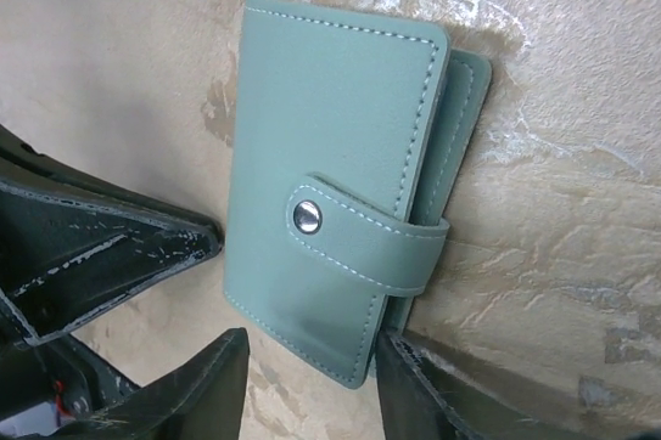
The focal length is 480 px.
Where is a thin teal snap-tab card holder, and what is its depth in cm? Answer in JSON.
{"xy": [351, 137], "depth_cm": 12.1}
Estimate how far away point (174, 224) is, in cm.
19.1
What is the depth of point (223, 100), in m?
0.182
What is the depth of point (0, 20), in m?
0.303
